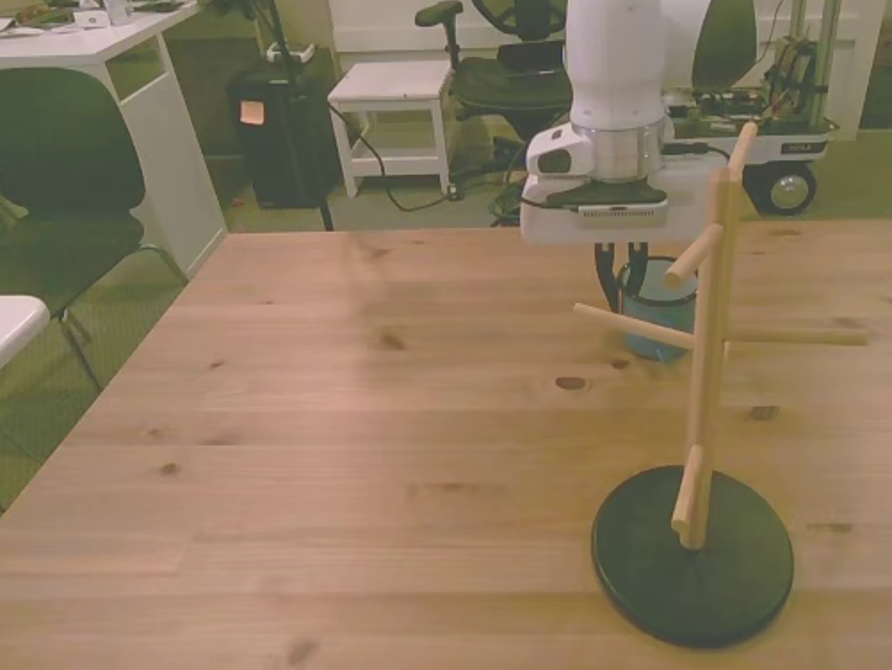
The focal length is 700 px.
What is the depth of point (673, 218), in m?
0.680
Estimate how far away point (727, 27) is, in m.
0.632
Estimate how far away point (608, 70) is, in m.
0.591
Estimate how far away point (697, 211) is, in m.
0.674
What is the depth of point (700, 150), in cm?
65.6
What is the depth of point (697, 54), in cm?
64.8
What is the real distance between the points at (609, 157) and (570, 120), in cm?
5.4
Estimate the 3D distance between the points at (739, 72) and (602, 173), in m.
0.167
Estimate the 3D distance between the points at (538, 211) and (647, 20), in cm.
20.6
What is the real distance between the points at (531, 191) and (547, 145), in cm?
5.0
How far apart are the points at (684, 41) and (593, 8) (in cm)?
11.5
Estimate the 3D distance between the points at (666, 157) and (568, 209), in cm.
10.6
